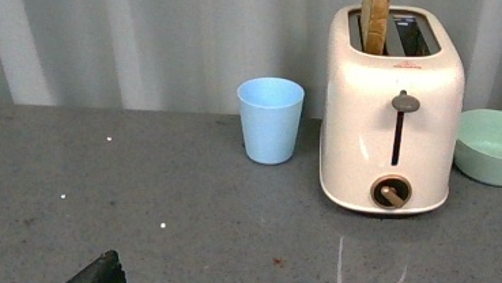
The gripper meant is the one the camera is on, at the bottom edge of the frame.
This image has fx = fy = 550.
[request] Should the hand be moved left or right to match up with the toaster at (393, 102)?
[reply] Right.
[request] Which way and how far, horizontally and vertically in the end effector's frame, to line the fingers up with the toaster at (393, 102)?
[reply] Right by 3.0 inches and down by 5.0 inches.
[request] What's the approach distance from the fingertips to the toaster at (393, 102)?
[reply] 14.1 inches.
